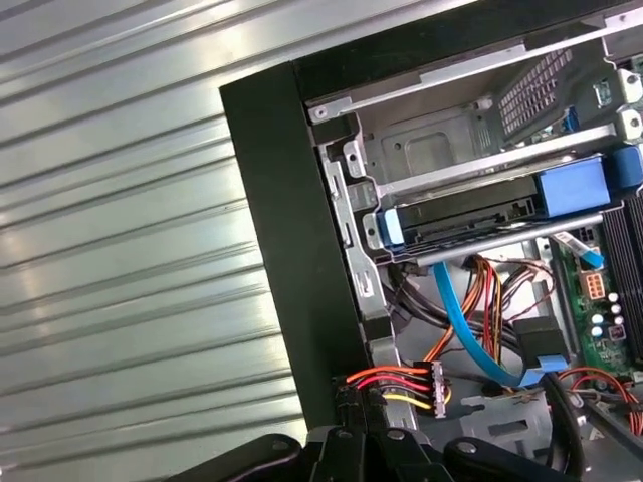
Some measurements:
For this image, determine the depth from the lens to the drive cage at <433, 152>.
33.3 cm.
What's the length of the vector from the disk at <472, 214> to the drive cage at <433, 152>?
16.1 cm.
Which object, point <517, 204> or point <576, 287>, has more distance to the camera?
Point <576, 287>.
